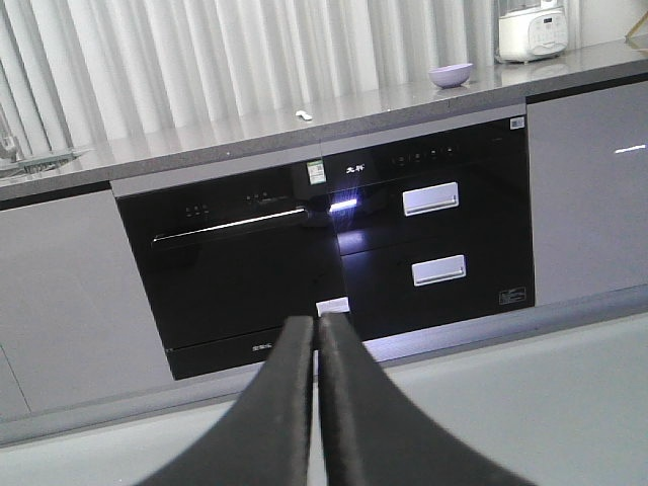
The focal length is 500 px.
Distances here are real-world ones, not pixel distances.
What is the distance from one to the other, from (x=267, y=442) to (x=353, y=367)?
0.088 ft

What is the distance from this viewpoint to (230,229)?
4.756 feet

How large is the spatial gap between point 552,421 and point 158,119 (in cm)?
172.8

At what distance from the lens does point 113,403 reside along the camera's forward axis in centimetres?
161.8

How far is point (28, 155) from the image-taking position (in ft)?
6.174

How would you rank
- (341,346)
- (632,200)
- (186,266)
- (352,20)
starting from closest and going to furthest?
1. (341,346)
2. (186,266)
3. (632,200)
4. (352,20)

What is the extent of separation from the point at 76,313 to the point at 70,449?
1.437 feet

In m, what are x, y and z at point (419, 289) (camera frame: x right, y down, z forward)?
(0.340, 0.208, 1.589)

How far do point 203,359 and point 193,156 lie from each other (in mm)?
593

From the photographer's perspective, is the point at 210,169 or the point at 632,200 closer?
the point at 210,169

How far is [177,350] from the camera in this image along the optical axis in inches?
57.60

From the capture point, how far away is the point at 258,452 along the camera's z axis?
0.212ft

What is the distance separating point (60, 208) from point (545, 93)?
4.538 ft

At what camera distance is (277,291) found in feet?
5.068

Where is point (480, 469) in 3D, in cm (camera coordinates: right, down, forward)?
(2.1, 3.0, 6.3)

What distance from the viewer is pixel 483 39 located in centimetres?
206.6

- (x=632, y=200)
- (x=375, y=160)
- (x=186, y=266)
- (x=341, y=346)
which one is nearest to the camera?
(x=341, y=346)

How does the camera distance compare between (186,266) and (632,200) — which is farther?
(632,200)

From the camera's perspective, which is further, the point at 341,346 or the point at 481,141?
the point at 481,141

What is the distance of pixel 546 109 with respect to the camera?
56.70 inches

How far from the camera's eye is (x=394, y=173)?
1453mm

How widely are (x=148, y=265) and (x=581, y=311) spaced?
3.789 ft

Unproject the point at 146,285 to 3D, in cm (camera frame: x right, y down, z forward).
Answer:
(-45.8, 17.1, 140.1)
